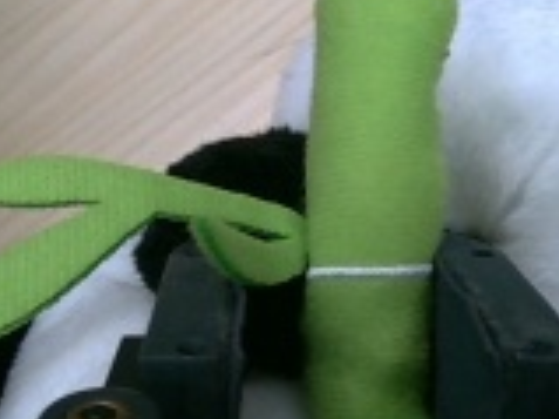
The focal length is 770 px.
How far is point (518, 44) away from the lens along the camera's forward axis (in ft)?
0.366

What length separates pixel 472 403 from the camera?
0.078 meters

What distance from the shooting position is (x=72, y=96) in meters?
0.266

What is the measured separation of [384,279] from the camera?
3.51 inches

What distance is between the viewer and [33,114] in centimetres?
26.5

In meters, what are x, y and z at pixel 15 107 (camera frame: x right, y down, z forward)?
(-0.092, -0.035, 0.268)

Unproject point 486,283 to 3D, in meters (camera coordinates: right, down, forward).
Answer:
(0.023, 0.008, 0.084)

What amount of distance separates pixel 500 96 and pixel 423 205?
28 millimetres

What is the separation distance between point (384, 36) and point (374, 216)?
21 millimetres

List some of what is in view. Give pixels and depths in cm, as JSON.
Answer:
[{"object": "green bamboo stalk", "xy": [374, 297], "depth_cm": 8.9}]

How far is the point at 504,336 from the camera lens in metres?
0.074

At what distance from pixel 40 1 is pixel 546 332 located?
0.260 meters

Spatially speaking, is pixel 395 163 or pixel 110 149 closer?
pixel 395 163

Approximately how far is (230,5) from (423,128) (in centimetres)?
19.8

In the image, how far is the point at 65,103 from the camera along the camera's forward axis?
0.265m

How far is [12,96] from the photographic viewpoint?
0.887 ft

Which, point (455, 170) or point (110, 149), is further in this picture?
point (110, 149)

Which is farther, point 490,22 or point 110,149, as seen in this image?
point 110,149
